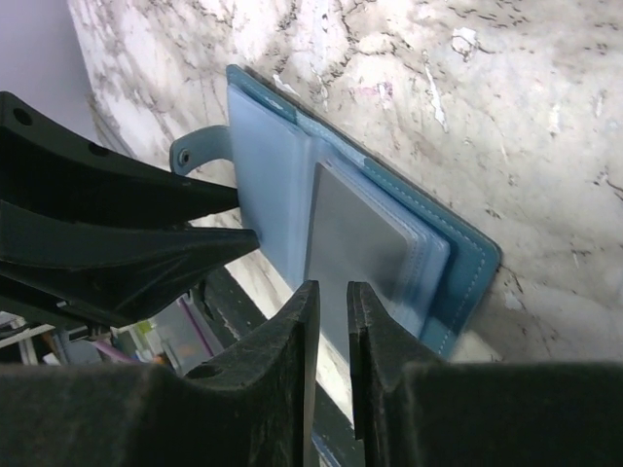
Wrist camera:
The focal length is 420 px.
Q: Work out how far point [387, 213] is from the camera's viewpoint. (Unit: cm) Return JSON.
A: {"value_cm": 14.3}
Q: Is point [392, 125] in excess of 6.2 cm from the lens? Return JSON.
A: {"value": true}
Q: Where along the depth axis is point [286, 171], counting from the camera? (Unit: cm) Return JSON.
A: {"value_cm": 19.3}
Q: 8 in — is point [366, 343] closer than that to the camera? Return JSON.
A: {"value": true}
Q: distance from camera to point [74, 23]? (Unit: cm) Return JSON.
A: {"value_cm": 54.0}
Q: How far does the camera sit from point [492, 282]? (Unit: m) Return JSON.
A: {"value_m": 0.123}
